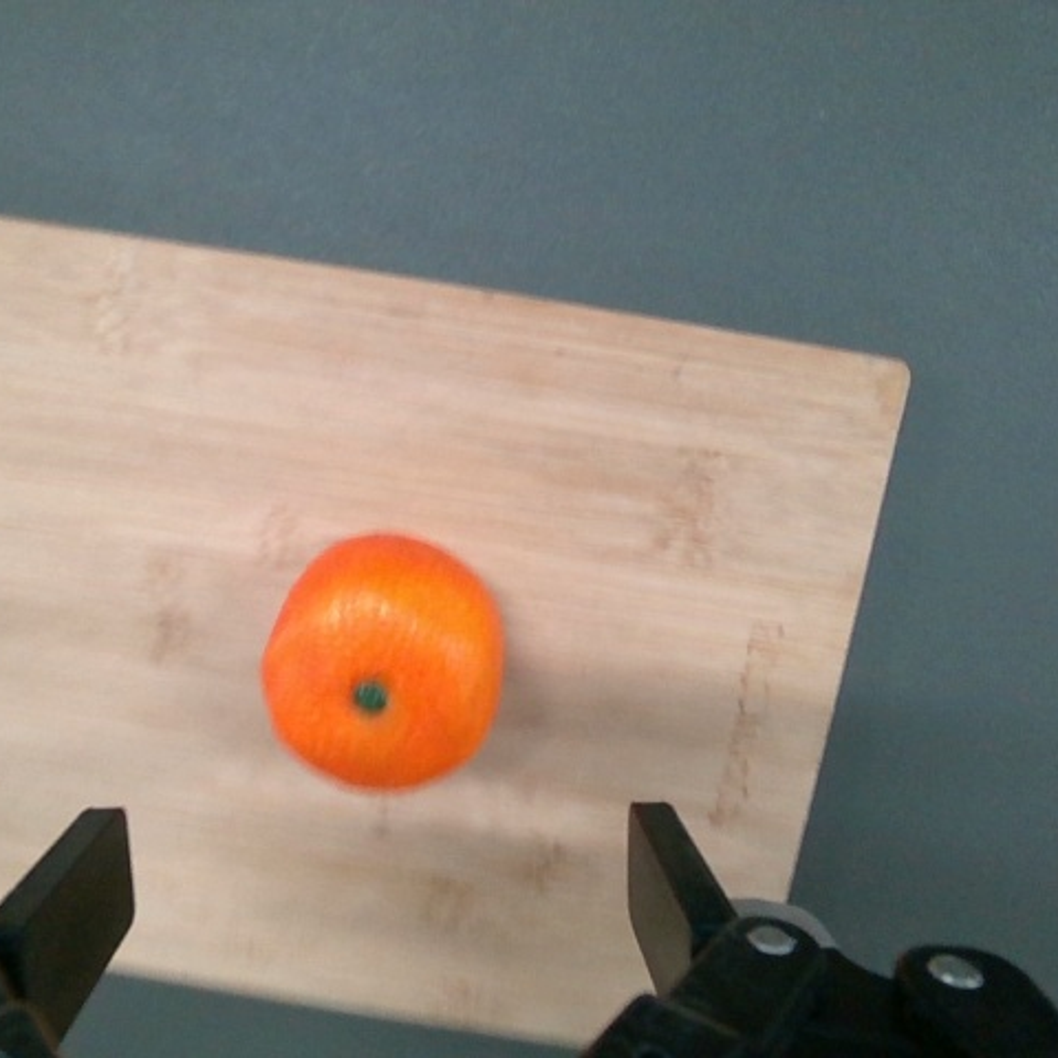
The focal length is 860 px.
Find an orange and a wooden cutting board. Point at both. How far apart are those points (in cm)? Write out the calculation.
Orange: at (382, 655), depth ≈ 21.4 cm
Wooden cutting board: at (93, 441), depth ≈ 26.4 cm
Gap in the image plane ≈ 11.0 cm
Depth gap = 26.4 - 21.4 = 5.0 cm
Straight-line distance = √(gap in the image plane² + depth gap²) = √(11.0² + 5.0²) = 12.1 cm
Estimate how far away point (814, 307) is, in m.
0.264
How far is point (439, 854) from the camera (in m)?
0.279
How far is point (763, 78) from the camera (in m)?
0.255
